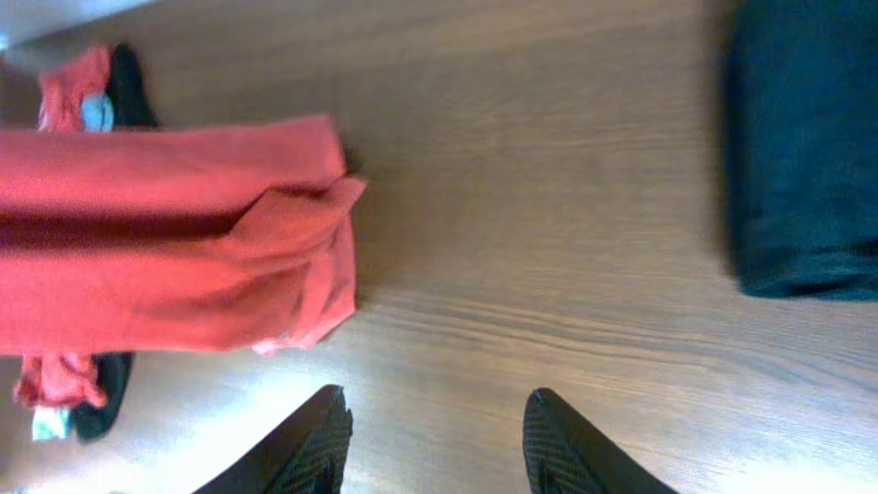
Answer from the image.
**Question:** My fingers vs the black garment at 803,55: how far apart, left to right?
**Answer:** right: 224 mm

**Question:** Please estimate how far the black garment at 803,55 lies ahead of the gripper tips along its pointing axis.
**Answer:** 224 mm

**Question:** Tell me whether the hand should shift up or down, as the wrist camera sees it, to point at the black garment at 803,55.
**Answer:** up

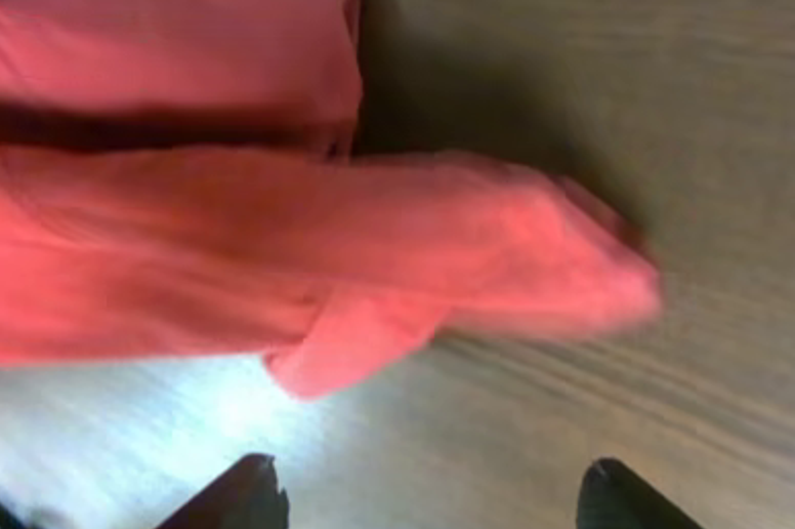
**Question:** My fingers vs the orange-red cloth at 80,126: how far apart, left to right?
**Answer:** left: 152 mm

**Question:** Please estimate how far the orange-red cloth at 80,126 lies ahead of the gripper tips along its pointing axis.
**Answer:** 210 mm

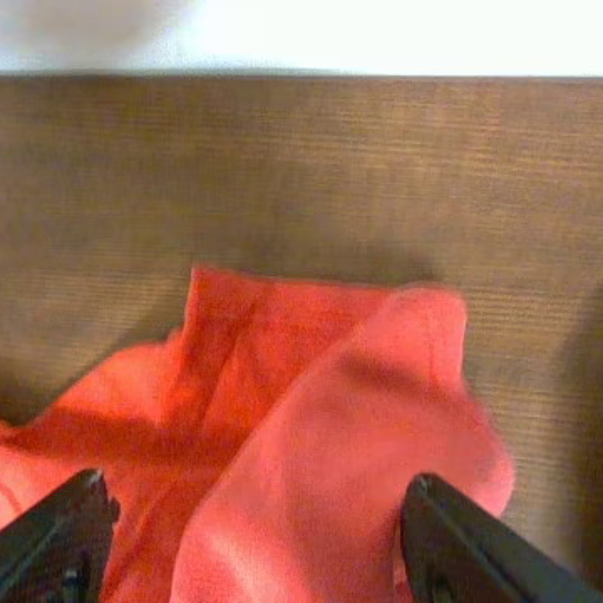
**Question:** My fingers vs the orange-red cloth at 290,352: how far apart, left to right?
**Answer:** right: 12 mm

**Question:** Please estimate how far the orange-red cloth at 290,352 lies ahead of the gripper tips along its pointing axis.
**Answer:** 99 mm

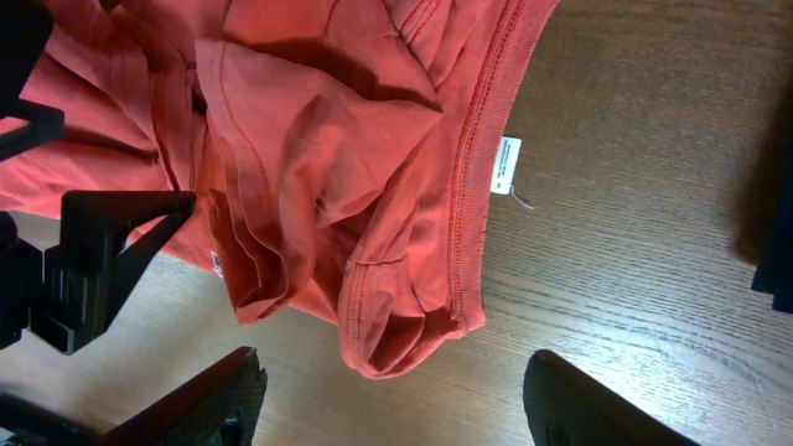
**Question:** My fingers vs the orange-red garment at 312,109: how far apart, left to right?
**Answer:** left: 41 mm

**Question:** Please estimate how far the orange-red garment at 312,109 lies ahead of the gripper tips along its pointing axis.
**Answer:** 135 mm

